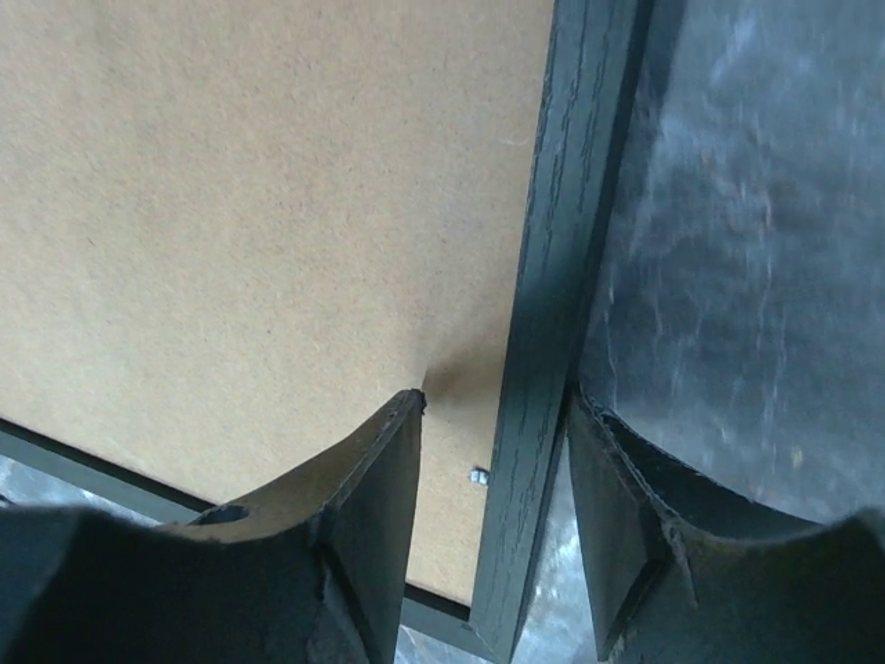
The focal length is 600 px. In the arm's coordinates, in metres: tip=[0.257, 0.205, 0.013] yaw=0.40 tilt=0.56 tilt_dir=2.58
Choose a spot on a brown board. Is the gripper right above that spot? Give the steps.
Brown board: at (224, 173)
Going straight down, the gripper lands at: (501, 390)
Gap right in the image ≈ -0.078 m
Gap up in the image ≈ 0.050 m
Image right, in the arm's axes = (cos(yaw), sin(yaw)) = (cos(0.40), sin(0.40)) = (0.921, 0.389)
Image up, in the arm's axes = (-sin(yaw), cos(yaw)) = (-0.389, 0.921)
Move = gap right · image right + gap up · image up = -0.078 · (0.921, 0.389) + 0.050 · (-0.389, 0.921) = (-0.091, 0.016) m
Goal = tip + move = (0.257, 0.205) + (-0.091, 0.016) = (0.166, 0.221) m
Distance to move = √((-0.091)² + 0.016²) = 0.092 m
Lined up (within 0.02 m)? 0.092 ≥ 0.02, so no
